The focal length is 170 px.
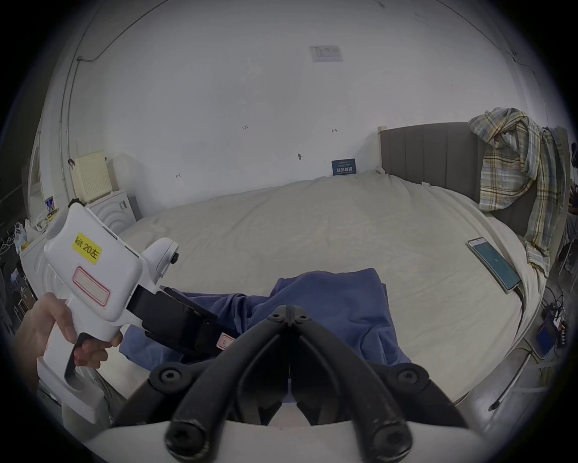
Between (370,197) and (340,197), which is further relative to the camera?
(340,197)

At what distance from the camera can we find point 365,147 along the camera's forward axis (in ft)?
3.485

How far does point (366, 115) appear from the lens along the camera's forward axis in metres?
0.953

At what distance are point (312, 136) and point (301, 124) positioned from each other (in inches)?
4.37

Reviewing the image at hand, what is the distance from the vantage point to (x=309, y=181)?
1051 millimetres

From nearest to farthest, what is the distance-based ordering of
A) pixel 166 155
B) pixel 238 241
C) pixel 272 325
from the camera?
pixel 272 325 → pixel 238 241 → pixel 166 155

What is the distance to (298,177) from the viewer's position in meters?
1.179

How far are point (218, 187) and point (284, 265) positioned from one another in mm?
1099

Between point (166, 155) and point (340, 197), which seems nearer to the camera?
point (340, 197)

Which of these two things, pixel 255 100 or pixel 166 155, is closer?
pixel 255 100

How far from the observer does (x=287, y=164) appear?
1142 mm

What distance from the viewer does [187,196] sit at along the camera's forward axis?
1.241m

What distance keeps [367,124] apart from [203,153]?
1217 mm

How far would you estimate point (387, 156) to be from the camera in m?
0.908

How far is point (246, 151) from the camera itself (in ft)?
3.614

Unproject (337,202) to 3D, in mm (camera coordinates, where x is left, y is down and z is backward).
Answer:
(-178, -108, -600)

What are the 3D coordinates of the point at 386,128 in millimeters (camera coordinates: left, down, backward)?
(-689, -724, -933)

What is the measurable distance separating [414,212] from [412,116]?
1.146 meters

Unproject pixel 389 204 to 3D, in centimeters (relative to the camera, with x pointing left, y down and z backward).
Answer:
(-33.1, -8.9, -49.5)

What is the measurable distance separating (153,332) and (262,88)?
1.334 metres

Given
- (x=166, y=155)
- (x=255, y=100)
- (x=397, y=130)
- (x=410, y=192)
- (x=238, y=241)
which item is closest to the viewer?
(x=238, y=241)

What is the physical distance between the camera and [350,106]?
938 millimetres

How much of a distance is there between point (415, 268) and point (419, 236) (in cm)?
11.6
